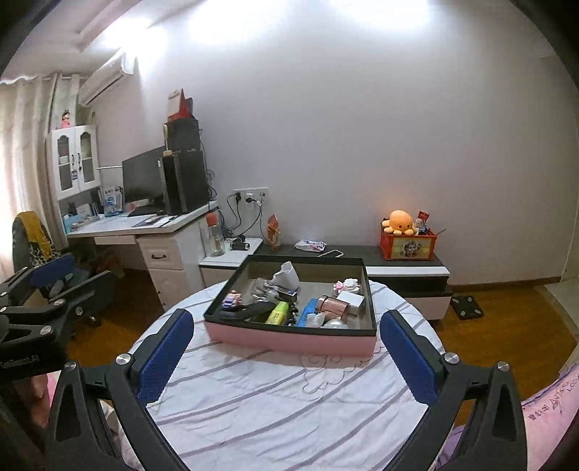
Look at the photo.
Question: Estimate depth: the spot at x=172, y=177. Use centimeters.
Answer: 111 cm

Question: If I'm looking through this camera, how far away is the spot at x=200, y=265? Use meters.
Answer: 1.26 m

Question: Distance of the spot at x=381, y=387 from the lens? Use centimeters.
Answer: 24 cm

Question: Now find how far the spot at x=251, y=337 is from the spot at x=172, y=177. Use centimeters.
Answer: 111 cm

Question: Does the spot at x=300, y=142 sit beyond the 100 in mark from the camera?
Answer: no

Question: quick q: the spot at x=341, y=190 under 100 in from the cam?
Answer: yes

